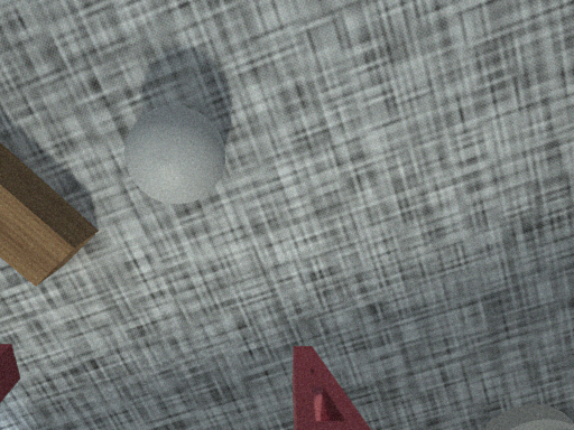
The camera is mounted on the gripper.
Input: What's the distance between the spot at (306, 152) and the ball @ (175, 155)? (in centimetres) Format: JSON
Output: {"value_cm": 10.0}
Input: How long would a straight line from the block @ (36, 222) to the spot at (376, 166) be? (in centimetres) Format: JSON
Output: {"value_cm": 23.7}
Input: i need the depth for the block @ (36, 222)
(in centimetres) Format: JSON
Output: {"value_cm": 26.1}
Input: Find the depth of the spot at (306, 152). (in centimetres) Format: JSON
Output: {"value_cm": 28.5}
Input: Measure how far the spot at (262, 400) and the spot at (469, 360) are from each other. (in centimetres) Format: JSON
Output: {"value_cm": 18.2}
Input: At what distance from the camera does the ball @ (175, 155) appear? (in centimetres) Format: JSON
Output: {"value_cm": 22.4}
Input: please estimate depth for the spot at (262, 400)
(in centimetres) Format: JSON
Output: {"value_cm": 34.8}
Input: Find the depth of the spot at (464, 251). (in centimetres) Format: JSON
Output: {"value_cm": 30.7}
